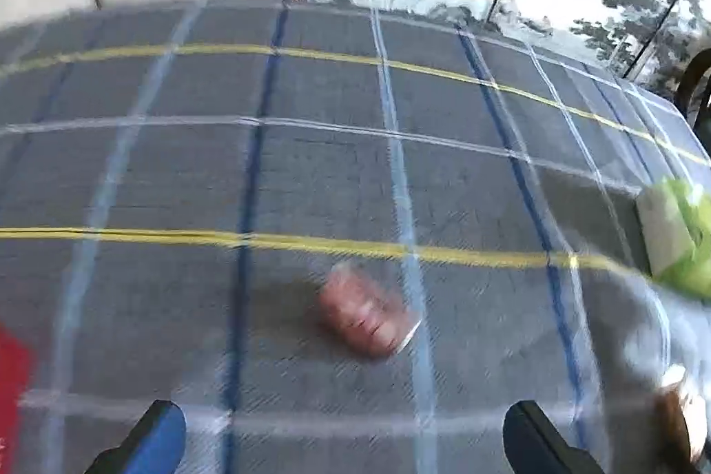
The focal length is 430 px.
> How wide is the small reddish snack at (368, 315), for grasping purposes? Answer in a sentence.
I'd say 51 millimeters.
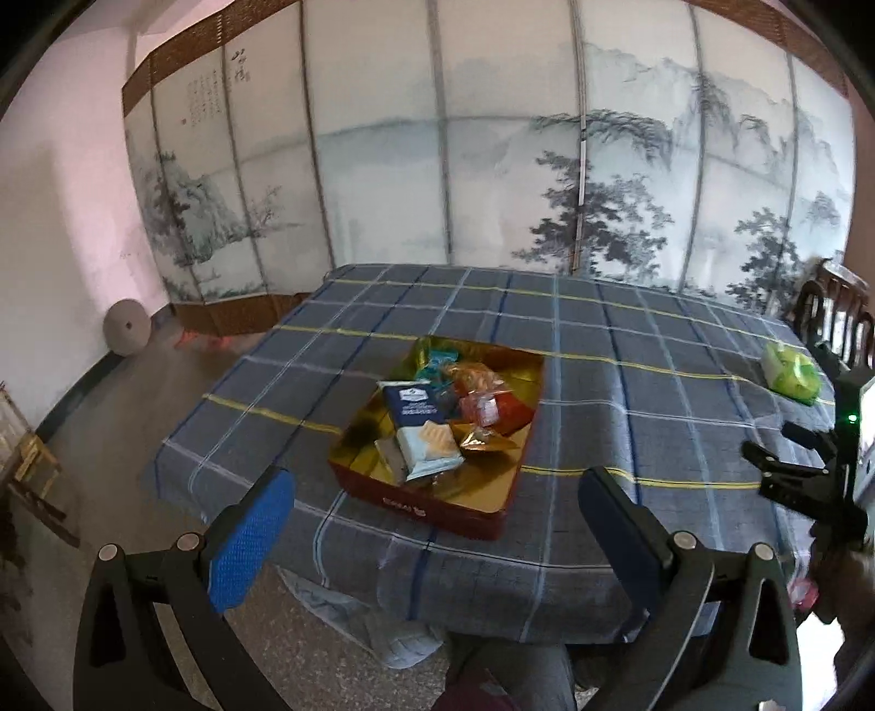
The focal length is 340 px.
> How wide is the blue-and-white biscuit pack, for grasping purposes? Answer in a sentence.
I'd say 52 millimeters.
